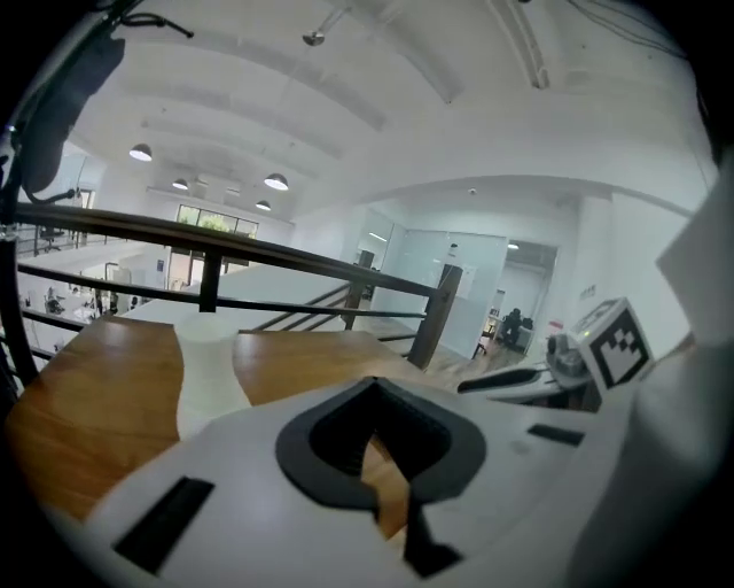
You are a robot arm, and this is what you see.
distance from camera to point <353, 279> (centimetres): 81
nearest to cam (point <501, 374>|point <249, 149>): point <501, 374>
nearer of point <397, 165> and point <257, 268>: point <257, 268>
